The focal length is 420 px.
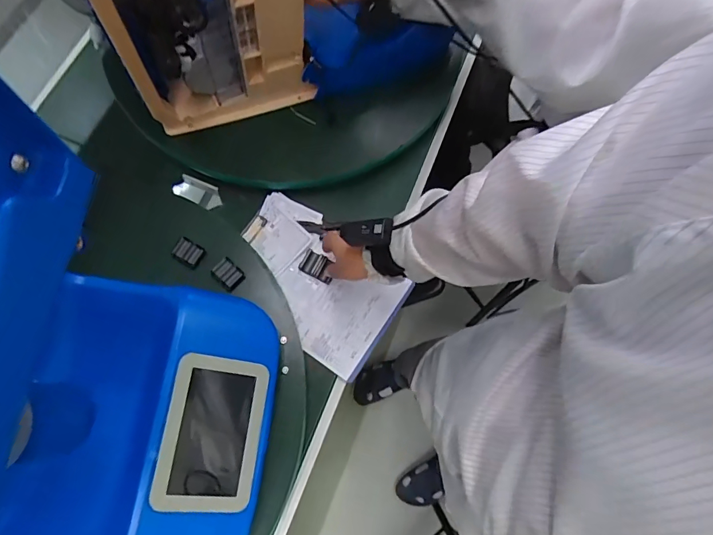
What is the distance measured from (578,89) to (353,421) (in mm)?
1058

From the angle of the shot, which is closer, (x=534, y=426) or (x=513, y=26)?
(x=534, y=426)

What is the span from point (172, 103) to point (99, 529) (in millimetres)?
636

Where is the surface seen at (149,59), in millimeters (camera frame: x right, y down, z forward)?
(-321, -322, 620)

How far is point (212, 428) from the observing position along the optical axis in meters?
0.963

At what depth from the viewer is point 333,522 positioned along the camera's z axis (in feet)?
3.825

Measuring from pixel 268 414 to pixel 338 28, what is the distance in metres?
0.623

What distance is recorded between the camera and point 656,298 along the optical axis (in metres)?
0.219

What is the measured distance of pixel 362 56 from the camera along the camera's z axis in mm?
742

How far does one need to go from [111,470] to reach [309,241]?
44.7cm

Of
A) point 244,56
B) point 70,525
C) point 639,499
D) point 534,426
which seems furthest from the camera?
point 244,56

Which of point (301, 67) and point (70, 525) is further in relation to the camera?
point (301, 67)

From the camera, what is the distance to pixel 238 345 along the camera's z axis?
60.3cm

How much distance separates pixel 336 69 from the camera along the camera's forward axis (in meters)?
0.714

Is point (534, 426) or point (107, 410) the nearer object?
point (534, 426)

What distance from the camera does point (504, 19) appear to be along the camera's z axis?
45.1 cm

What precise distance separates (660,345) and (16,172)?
31.8 centimetres

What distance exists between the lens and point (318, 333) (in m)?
0.707

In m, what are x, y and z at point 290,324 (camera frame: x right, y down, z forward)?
(-0.110, 0.092, 0.670)

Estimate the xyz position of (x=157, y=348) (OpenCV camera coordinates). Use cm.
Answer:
(-28.6, 11.6, 57.5)

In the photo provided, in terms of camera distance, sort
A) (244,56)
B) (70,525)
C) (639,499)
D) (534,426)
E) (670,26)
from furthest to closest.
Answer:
(244,56)
(70,525)
(670,26)
(534,426)
(639,499)

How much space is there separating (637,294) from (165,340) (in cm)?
55.3

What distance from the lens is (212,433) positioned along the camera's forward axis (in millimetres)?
972
